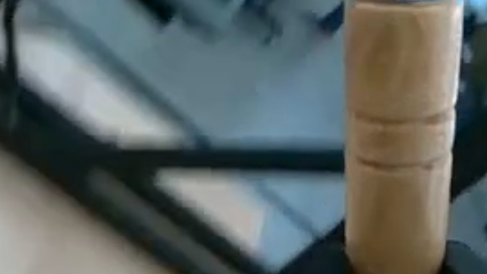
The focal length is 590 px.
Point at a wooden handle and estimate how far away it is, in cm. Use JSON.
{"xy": [404, 33], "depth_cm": 8.0}
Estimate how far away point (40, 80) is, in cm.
50.1
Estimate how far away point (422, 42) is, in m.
0.080
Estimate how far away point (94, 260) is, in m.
0.444
